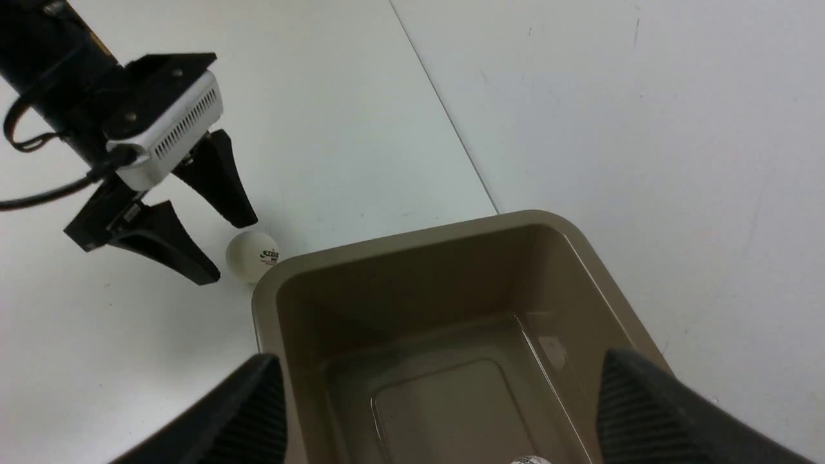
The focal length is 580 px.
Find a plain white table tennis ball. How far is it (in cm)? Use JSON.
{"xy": [253, 253], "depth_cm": 45.4}
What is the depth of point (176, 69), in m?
0.332
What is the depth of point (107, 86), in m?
0.335
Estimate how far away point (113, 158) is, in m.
0.294
